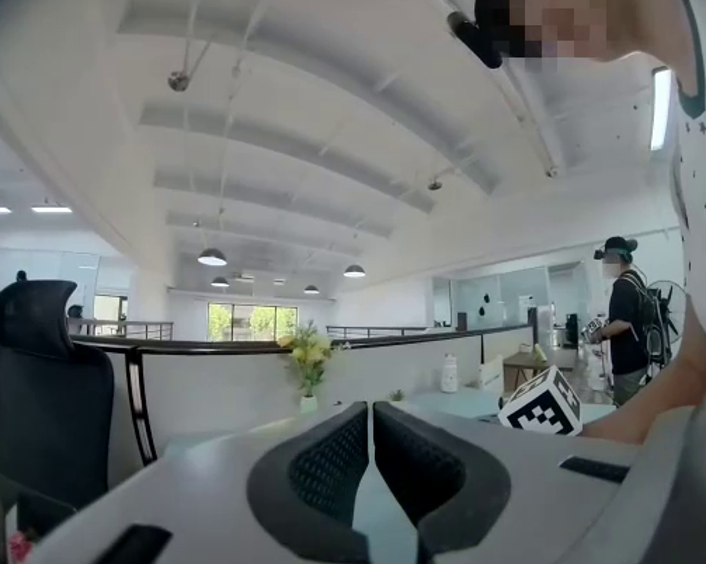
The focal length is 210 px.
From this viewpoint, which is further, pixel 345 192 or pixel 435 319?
pixel 435 319

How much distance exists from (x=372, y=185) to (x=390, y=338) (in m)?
3.520

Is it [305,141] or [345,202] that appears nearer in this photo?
[305,141]

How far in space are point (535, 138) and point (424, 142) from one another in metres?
1.521

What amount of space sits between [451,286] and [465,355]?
4.390m

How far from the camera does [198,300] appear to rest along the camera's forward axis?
4920 millimetres

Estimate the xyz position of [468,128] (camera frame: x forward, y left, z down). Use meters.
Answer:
(2.377, -1.559, -2.185)

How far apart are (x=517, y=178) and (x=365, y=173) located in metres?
2.851

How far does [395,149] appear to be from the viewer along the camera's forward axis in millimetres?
3028

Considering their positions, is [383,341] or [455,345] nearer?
[383,341]

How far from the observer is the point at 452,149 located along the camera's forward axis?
110.98 inches

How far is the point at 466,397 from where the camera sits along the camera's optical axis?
783 mm

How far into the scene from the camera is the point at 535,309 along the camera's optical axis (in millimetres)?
2722

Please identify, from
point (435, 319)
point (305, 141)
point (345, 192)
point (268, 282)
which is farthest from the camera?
point (268, 282)

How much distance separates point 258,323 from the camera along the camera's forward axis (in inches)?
211.13

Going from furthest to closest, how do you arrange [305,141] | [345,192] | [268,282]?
[268,282], [345,192], [305,141]

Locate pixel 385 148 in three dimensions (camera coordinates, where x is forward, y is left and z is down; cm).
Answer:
(301.5, -48.0, -211.1)

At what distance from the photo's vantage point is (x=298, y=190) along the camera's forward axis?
4.068 m

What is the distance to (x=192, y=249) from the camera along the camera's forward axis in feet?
16.062

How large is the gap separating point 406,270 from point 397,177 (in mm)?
2312

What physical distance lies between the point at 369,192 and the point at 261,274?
3620 millimetres

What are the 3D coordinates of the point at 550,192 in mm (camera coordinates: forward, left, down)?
(2714, -3427, -1654)

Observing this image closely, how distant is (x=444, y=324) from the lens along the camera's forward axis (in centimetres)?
496.3
